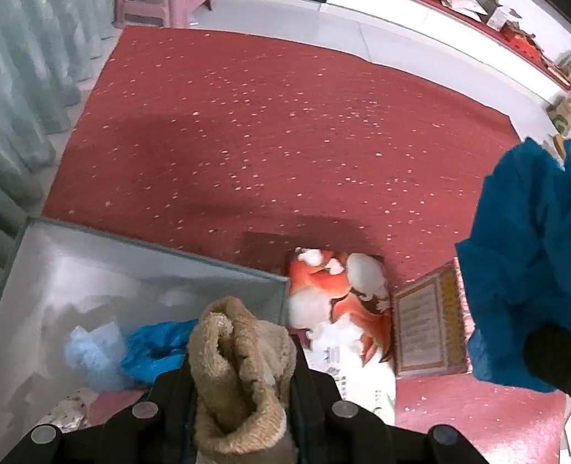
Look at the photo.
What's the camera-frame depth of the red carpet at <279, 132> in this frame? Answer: Roughly 40.5 cm.
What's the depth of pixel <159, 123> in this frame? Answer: Roughly 37.2 cm.
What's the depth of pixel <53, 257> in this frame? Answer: Roughly 25.2 cm.
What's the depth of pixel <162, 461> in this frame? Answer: Roughly 5.8 cm.
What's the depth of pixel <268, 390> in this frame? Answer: Roughly 7.2 cm.
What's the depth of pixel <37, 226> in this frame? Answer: Roughly 20.9 cm.
